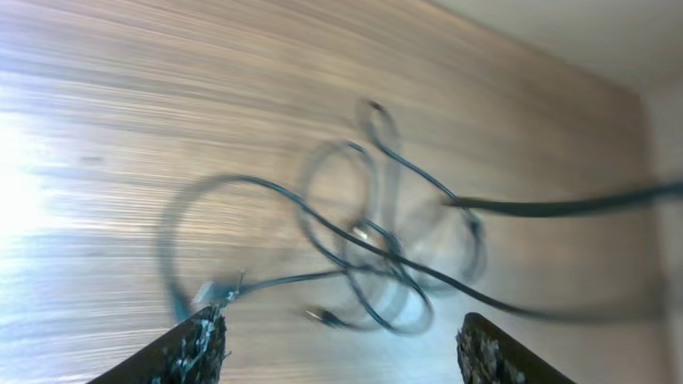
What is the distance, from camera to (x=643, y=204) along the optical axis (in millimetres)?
766

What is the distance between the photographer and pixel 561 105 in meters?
0.685

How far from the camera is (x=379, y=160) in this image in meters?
0.483

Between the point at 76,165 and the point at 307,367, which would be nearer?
the point at 76,165

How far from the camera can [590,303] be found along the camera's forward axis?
635 mm

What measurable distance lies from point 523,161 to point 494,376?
609 mm

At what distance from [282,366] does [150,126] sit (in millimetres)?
280

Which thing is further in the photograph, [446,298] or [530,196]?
[530,196]

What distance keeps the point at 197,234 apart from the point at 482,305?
15.59 inches

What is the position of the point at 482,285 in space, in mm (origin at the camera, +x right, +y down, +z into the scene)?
(203, 135, 529)

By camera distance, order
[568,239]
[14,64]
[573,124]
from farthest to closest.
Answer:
[573,124] > [568,239] > [14,64]

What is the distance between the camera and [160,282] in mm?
351

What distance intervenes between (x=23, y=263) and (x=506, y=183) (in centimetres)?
59.9

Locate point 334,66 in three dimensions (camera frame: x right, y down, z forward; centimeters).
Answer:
(-0.9, -16.0, 47.6)

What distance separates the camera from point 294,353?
0.396 metres

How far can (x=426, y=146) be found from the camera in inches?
20.58

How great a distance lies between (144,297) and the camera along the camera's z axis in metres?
0.343

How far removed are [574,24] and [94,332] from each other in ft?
2.561

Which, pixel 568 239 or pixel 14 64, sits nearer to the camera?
pixel 14 64

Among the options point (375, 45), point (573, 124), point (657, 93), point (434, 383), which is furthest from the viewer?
point (657, 93)

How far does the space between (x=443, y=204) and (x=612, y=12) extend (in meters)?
0.420

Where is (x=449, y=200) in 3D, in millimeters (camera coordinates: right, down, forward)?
(153, 12, 526)

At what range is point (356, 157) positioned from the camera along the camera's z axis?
1.537ft
